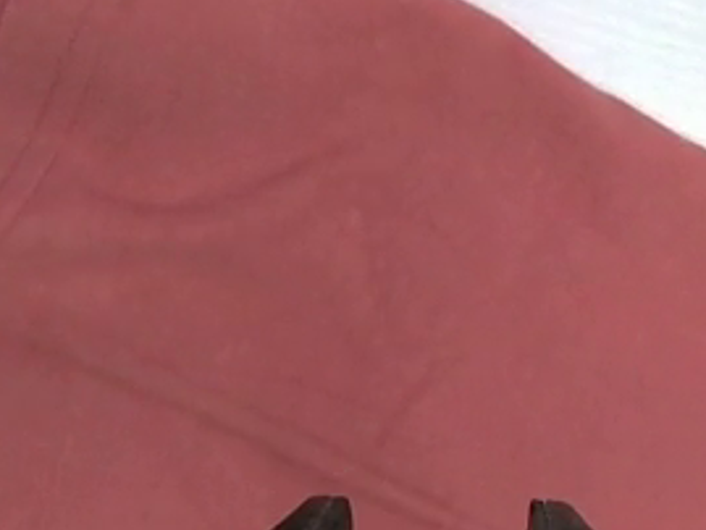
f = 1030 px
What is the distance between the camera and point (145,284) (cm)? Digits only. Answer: 26.5
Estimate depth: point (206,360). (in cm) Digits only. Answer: 27.1
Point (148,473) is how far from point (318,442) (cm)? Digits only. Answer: 4.5
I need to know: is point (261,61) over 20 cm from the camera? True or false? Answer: true
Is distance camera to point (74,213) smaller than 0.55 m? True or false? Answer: true
